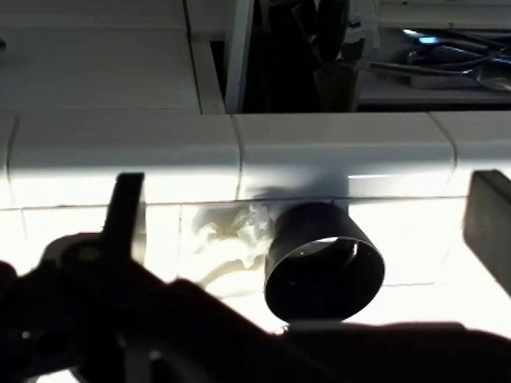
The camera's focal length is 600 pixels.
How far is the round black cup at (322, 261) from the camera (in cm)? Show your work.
Real size ≈ 8.4 cm
Edges: (266, 261), (383, 261)
Size in pixels = 383 - 266 = 117 px
Distance from the camera = focal length * real size / size in pixels = 600 * 8.4 / 117 = 43.1 cm
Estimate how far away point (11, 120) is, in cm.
43.2
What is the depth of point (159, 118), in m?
0.43
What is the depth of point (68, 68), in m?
0.51
